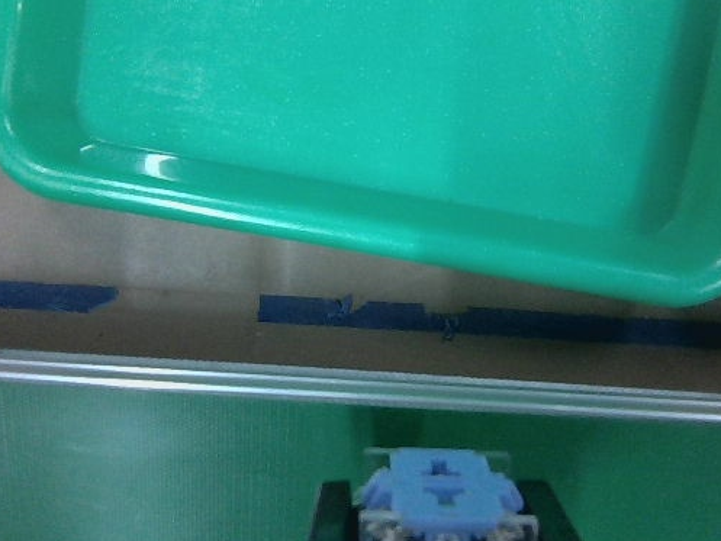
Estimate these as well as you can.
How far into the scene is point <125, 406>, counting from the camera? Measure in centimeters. 17 cm.
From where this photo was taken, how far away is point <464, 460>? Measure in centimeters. 16 cm.
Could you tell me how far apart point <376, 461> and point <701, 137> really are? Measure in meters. 0.15 m.
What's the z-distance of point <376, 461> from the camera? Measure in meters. 0.17 m.
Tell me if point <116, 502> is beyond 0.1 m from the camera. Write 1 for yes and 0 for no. 1
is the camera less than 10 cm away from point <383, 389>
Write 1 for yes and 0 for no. 0
